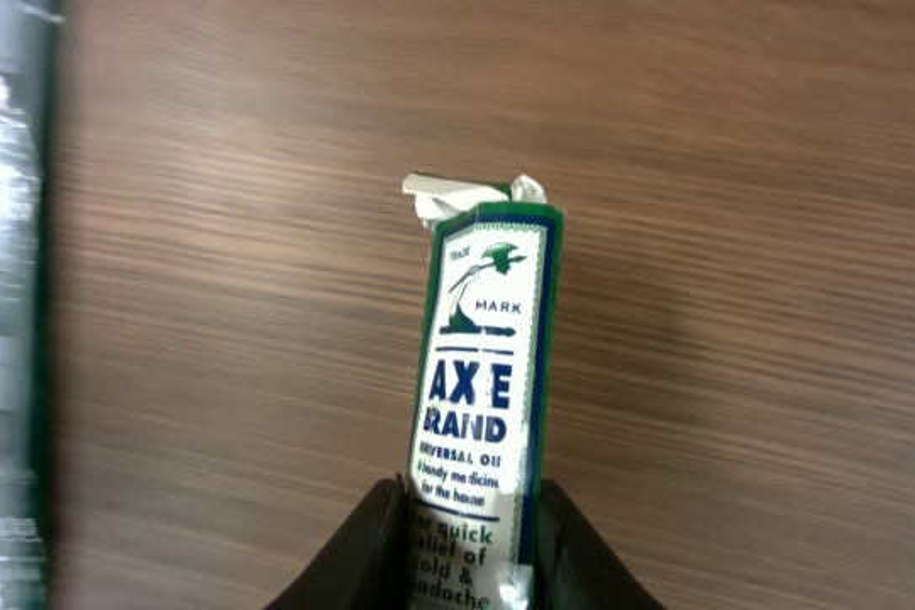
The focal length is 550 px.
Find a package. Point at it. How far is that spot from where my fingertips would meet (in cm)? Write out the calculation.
Where the fingertips would meet: pixel (466, 505), depth ≈ 9.5 cm
Package: pixel (493, 221), depth ≈ 8.4 cm
Ahead = object depth - fingertip depth = 8.4 - 9.5 = -1.1 cm
Right of the fingertips ≈ 0.4 cm
Down from the fingertips ≈ -4.7 cm
Distance = sqrt(ahead^2 + right^2 + down^2) = sqrt((-1.1)^2 + 0.4^2 + (-4.7)^2) = 4.8 cm
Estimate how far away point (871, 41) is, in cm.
14.5
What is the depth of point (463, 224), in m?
0.087
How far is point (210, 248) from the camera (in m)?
0.170
